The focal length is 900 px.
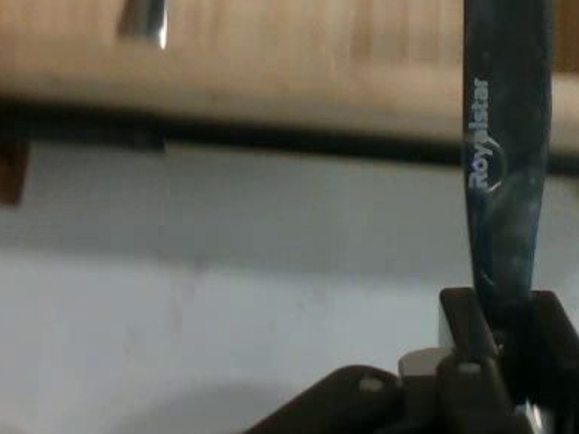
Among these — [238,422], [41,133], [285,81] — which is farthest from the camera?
[238,422]

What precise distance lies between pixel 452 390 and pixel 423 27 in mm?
296

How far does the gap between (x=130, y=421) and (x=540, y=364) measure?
0.26 m

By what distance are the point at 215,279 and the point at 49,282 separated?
7.0 cm

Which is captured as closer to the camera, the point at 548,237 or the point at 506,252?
the point at 506,252

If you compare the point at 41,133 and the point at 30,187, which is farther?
the point at 30,187

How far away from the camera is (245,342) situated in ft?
1.27

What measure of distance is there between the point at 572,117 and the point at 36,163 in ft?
0.78

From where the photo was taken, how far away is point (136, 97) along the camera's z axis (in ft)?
0.97

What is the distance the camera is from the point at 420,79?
10.79 inches

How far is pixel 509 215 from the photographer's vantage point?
0.17 meters

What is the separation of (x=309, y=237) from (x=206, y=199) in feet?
0.16

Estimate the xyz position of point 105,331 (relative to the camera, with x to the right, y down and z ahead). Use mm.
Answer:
(-77, 48, 392)

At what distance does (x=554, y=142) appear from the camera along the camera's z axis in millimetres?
292

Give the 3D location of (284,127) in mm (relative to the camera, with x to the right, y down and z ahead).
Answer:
(-2, -30, 304)

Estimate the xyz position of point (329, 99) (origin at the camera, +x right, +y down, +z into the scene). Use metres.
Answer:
(0.012, -0.037, 0.277)

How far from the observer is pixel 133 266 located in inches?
15.58

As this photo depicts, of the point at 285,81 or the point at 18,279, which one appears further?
the point at 18,279

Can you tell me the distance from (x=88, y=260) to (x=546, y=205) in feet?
0.65

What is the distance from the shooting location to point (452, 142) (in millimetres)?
302

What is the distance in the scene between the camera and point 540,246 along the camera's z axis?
0.38 m

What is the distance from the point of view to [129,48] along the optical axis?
0.28 m

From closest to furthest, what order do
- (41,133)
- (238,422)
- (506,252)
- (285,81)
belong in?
1. (506,252)
2. (285,81)
3. (41,133)
4. (238,422)
